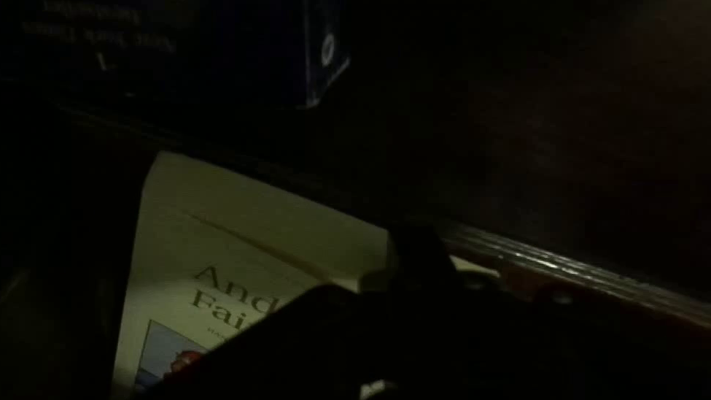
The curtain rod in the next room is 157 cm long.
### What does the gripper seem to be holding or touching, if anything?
It seems to be at the edge of the pale book, though it's too dark to tell whether it has a firm hold.

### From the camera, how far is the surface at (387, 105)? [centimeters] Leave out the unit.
16.2

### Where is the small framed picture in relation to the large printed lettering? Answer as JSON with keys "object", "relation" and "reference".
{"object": "small framed picture", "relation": "under", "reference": "large printed lettering"}

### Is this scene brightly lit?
No, the scene is very dark.

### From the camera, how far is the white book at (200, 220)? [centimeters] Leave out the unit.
19.6

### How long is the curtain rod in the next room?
The curtain rod in the next room is 157 cm long.

